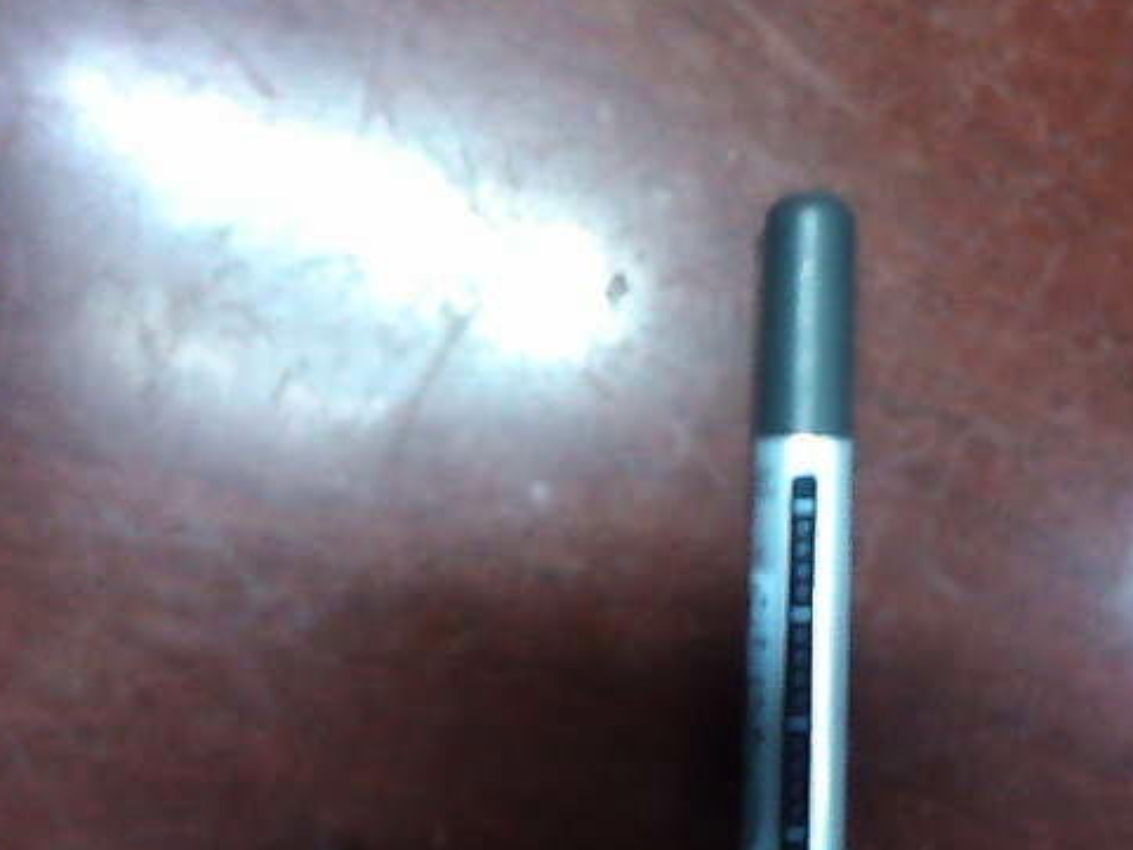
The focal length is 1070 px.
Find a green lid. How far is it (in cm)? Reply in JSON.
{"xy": [809, 231], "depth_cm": 10.2}
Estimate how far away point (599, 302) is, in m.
0.107
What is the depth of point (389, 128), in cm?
10.4
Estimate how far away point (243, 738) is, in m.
0.103
